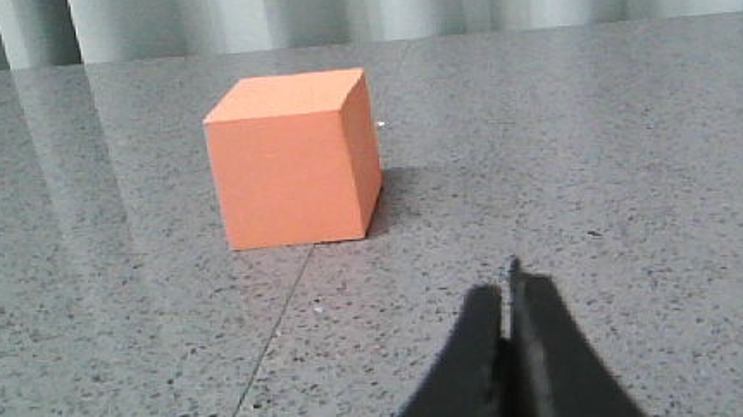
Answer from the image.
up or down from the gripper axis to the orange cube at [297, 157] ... down
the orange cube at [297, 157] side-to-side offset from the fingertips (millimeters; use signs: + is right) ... -91
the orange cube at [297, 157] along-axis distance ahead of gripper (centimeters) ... 23.8
